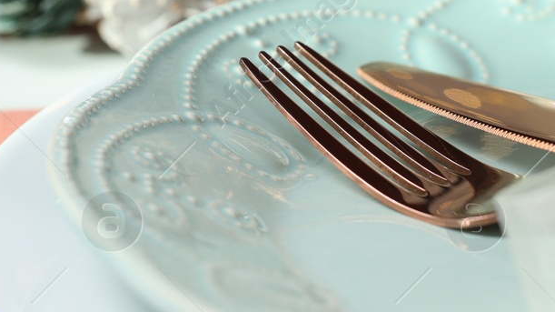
From where the picture was taken, point (552, 53) is about three hundred ninety-two millimetres away.
From the look of it, the gold fork at (381, 144) is three hundred forty-five millimetres from the camera.
The photo places point (45, 276) at a depth of three hundred eight millimetres.
The z-distance from the camera to point (371, 156) is three hundred thirty-eight millimetres.
